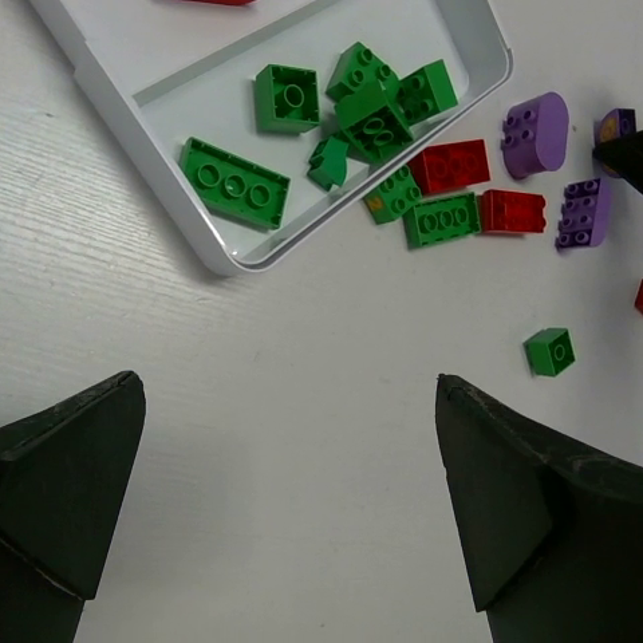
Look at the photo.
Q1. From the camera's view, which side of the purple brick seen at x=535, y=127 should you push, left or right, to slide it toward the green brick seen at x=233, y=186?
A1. right

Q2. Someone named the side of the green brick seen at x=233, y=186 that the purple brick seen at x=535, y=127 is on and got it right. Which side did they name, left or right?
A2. right

